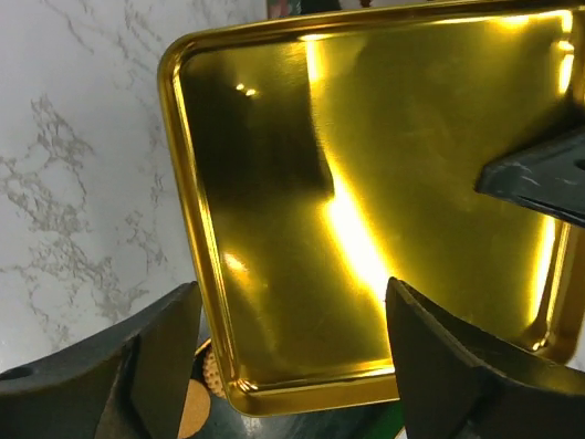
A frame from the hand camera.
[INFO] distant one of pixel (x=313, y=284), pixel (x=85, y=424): pixel (x=313, y=284)
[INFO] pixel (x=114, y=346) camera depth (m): 0.086
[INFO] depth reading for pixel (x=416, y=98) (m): 0.175
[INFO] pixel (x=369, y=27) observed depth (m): 0.162
